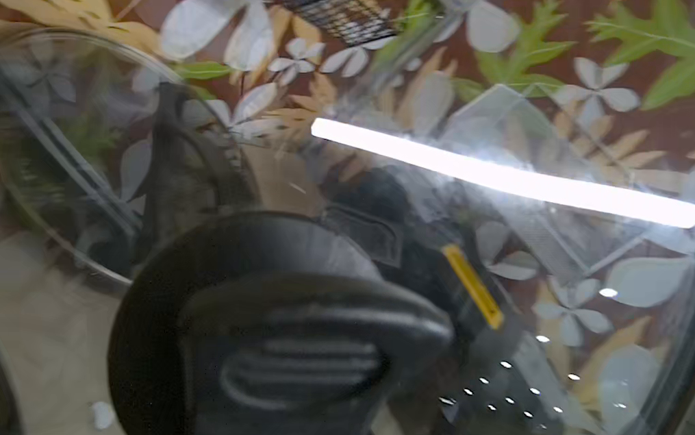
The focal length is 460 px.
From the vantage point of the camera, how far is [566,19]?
772 mm

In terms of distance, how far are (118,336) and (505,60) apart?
843mm

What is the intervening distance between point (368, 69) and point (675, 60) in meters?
0.459

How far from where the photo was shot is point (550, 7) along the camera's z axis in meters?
0.788

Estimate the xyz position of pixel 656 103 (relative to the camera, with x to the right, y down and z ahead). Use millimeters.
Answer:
(427, -153, 715)

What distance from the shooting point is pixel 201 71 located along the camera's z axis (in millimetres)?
644

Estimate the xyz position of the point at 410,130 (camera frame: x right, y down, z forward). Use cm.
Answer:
(10.7, -15.0, 85.6)

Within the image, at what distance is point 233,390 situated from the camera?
0.071 metres

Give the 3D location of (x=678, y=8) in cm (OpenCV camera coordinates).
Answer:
(44.9, -27.4, 70.0)

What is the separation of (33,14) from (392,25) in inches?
22.45

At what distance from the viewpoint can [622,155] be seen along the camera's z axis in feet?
2.369

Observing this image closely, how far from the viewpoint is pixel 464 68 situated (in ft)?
2.785

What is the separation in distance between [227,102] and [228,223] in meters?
0.703

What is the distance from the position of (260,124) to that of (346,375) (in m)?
0.813

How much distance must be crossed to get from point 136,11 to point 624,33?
0.690 m

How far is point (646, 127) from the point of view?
71.7 centimetres

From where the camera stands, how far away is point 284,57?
0.727 metres

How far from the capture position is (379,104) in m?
0.915
